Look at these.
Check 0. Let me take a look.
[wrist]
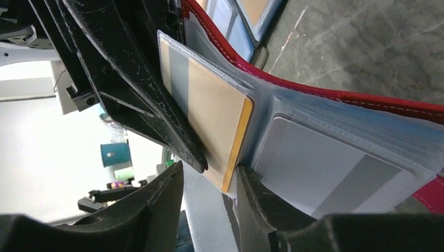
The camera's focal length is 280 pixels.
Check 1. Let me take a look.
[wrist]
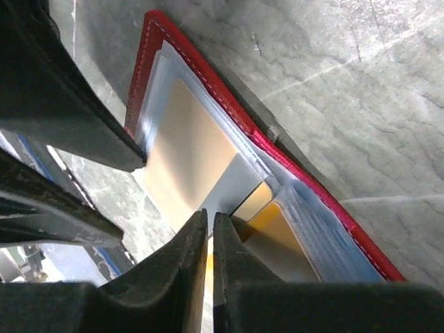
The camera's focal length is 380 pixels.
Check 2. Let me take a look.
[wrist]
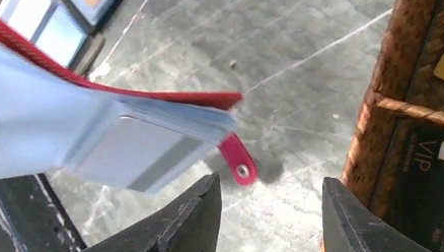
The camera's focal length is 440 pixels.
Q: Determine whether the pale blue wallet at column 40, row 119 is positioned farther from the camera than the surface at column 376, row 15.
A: No
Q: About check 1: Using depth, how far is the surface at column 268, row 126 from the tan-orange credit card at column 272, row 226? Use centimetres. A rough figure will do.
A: Around 4 centimetres.
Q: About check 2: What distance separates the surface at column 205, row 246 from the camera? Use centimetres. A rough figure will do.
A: Looks like 12 centimetres.
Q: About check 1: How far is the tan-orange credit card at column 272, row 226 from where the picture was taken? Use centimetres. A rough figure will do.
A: 13 centimetres, roughly.
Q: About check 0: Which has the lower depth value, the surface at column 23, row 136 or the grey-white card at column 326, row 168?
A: The grey-white card at column 326, row 168 is closest.
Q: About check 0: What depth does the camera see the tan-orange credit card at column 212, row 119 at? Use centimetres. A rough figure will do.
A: I'd say 13 centimetres.
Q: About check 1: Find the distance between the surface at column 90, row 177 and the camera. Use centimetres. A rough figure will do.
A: Close to 29 centimetres.
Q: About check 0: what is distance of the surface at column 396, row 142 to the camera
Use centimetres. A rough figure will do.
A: 10 centimetres or so.
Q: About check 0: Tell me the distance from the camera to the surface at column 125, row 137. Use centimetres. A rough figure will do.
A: About 294 centimetres from the camera.
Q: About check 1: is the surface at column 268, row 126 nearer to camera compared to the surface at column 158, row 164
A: Yes
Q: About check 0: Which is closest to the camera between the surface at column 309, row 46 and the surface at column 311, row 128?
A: The surface at column 311, row 128, it seems.
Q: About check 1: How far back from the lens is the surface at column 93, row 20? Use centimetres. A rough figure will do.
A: 18 centimetres from the camera.
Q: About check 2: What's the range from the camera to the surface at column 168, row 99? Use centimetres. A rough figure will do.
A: The depth is 24 centimetres.
